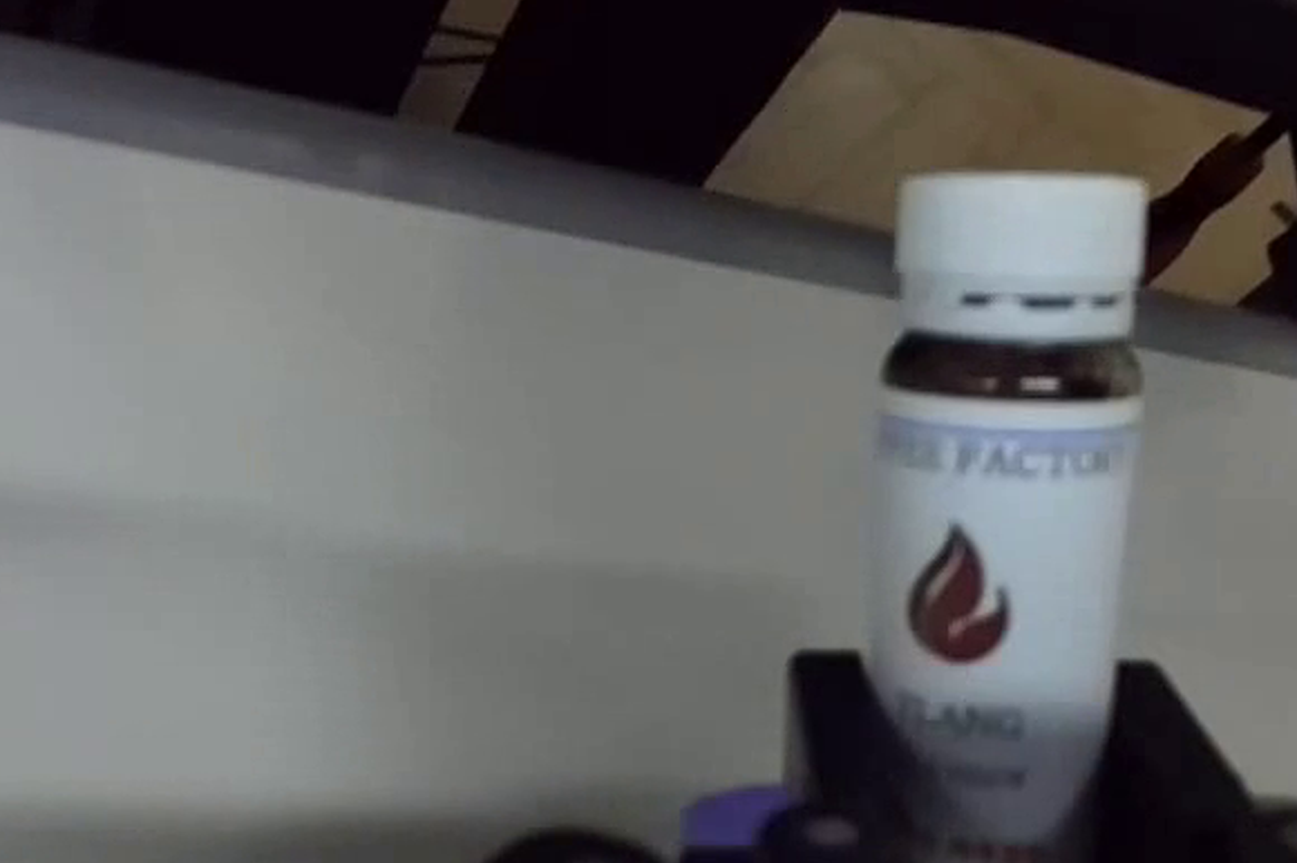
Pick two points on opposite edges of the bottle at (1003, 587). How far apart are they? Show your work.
True size ≈ 2.3 cm
Endpoints: (870, 578), (1120, 595)
Size in the image = √((1120 − 870)² + (595 − 578)²) = 251 px
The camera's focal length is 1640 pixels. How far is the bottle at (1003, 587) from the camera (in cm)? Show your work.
Distance = focal length × true size / size in the image = 1640 × 2.3 / 251 = 15.0 cm
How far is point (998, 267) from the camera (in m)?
0.143
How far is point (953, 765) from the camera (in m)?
0.151
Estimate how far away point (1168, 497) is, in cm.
46.2
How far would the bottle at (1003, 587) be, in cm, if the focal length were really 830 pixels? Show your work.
Distance = focal length × true size / size in the image = 830 × 2.3 / 251 = 7.6 cm
